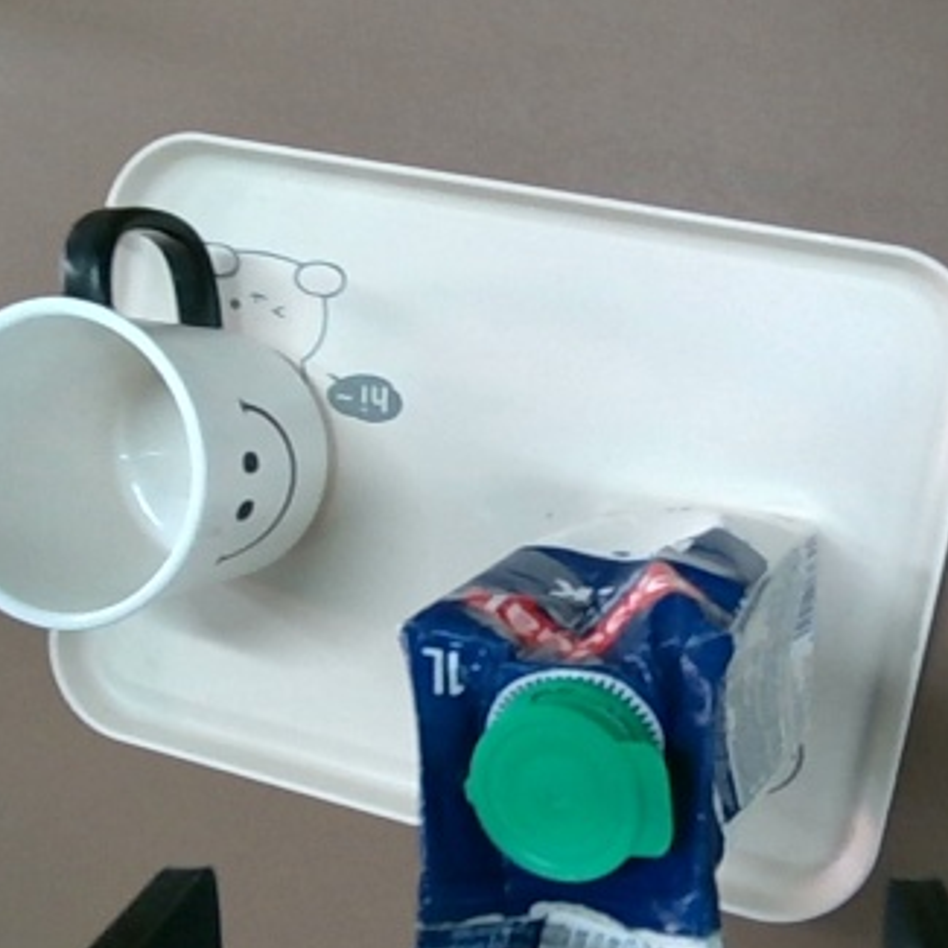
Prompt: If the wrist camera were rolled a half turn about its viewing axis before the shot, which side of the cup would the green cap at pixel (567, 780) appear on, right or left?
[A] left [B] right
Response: [A] left

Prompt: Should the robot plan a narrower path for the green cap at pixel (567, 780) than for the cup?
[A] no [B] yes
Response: [B] yes

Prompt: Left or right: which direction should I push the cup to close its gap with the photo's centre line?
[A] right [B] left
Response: [A] right

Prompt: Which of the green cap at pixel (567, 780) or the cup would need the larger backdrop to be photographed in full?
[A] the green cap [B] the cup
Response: [B] the cup

